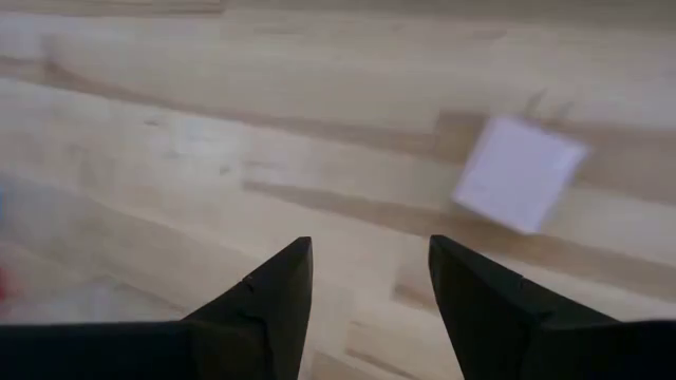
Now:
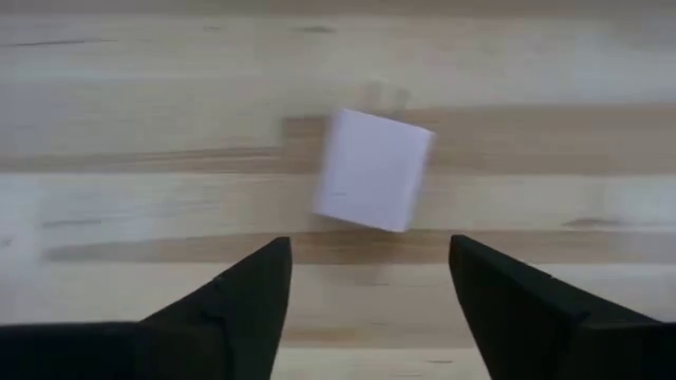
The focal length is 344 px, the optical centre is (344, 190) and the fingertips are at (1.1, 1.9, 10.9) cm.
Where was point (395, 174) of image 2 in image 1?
[537, 181]
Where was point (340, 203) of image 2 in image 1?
[478, 196]
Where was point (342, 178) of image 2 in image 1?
[485, 176]
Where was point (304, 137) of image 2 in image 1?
[459, 132]
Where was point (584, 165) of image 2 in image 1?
out of view
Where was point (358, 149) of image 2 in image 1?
[509, 153]
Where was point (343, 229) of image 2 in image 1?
[470, 218]
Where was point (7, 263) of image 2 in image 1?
[223, 185]
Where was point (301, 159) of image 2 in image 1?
[451, 150]
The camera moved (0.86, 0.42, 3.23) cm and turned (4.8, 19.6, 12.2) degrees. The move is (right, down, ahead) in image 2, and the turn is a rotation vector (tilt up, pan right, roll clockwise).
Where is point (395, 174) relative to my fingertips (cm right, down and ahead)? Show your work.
In image 1: (537, 181)
Lens distortion: small
Without the rotation = (537, 181) rotated by (-4.8, -19.6, -12.2) degrees = (401, 185)
Shift in y = 185 - 174 = 11 px
Pixels from centre = 185 - 190 = -5 px
Depth = (focal length * move down - pixels from centre * move ahead) / shift = (344 * 0.42 - (-5) * 3.23) / 11 = (144.48 - (-16.15)) / 11 = 160.63 / 11 = 14.6 cm
Right of the camera = (x - centre x) * depth / focal length = (395 - 344) * 14.6 / 344 = 2.2 cm
Down from the camera = (y - centre y) * depth / focal length = (174 - 190) * 14.6 / 344 = -0.7 cm
Offset = (right, down, depth) - fingertips = (2.2, -0.7, 14.6) - (1.1, 1.9, 10.9) = (1.1, -2.6, 3.7) cm
If I closed now, would that point be between the fingertips? no
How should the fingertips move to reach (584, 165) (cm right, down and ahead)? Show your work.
In image 1: out of view, so can't triangulate
Depth by eye ≈ 17.4 cm
Right of the camera ≈ 12.3 cm
Down from the camera ≈ -1.3 cm
Offset = (right, down, depth) - fingertips = (12.3, -1.3, 17.4) - (1.1, 1.9, 10.9) = (11.2, -3.2, 6.5) cm
If I closed now, would that point be between the fingertips? no
